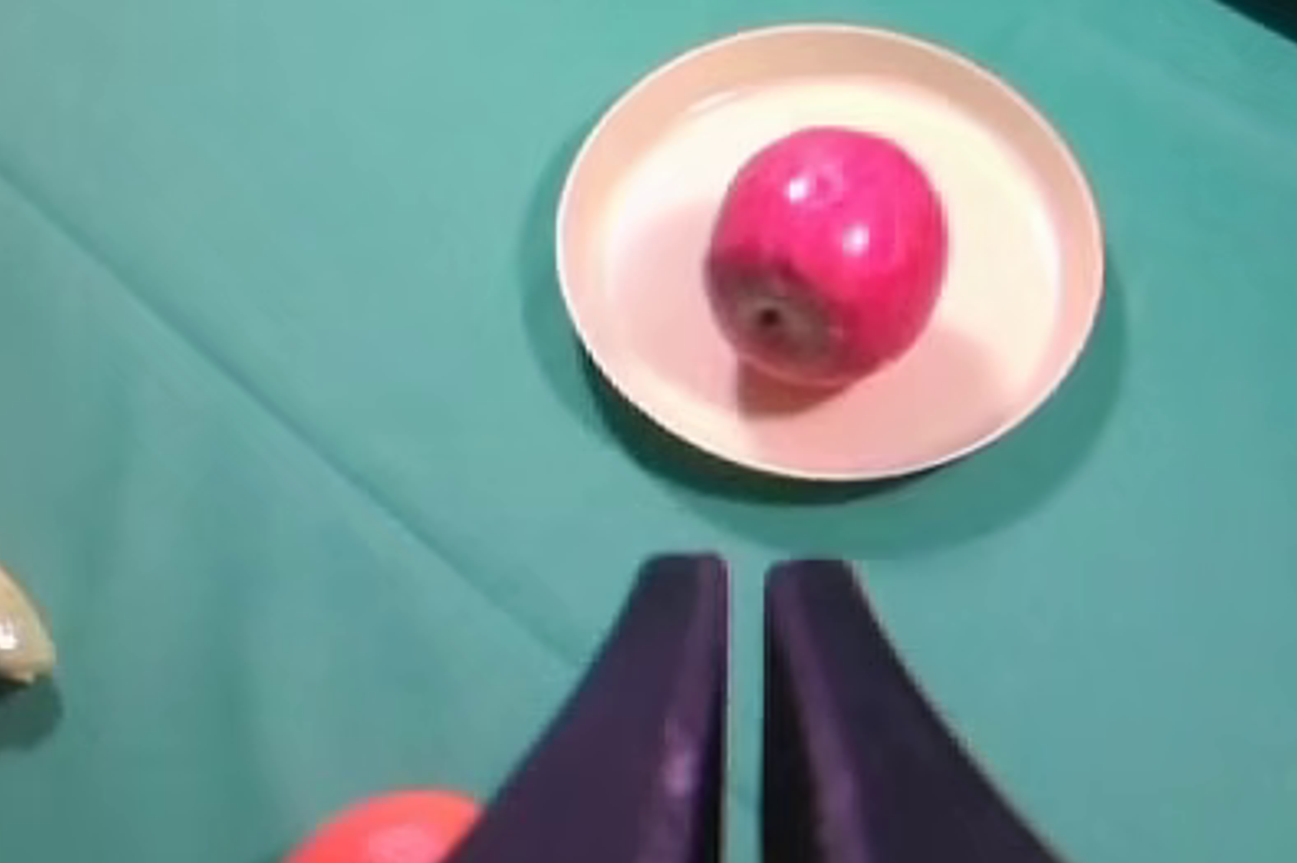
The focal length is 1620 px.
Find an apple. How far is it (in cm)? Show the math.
Pixel: (827, 245)
Edge pixels: (799, 385), (855, 131)
Size in pixels = sqrt((855 - 799)**2 + (385 - 131)**2) = 260 px
True size ~ 8.1 cm
Depth = focal length * true size / size in pixels = 1620 * 8.1 / 260 = 50.5 cm
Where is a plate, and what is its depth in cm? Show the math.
Pixel: (666, 146)
Edge pixels: (557, 251), (1101, 251)
Size in pixels = 1101 - 557 = 544 px
True size ~ 18.2 cm
Depth = focal length * true size / size in pixels = 1620 * 18.2 / 544 = 54.2 cm
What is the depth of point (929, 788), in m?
0.085
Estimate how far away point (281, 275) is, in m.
0.558
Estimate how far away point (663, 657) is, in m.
0.099
